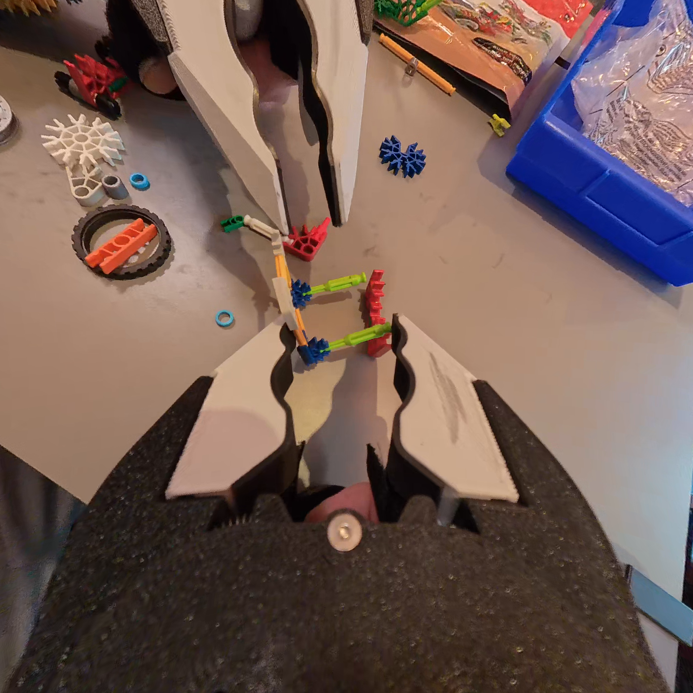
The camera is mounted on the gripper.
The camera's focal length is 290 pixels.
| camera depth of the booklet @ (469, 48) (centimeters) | 27 |
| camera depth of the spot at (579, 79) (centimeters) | 23 |
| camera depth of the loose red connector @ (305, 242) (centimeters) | 19 |
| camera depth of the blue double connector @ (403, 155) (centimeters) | 23 |
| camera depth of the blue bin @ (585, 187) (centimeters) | 22 |
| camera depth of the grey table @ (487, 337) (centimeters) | 20 |
